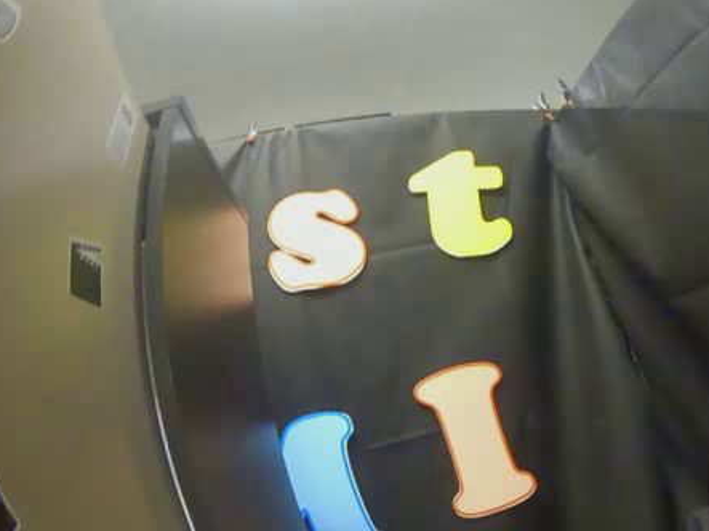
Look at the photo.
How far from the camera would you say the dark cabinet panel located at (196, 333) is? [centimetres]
43.3 cm
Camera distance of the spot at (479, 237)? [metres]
1.043 m
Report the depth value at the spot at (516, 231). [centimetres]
105.3 cm
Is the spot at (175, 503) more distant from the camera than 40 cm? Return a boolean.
false
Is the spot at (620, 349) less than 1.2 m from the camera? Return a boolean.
true
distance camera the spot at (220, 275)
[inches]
21.5 in
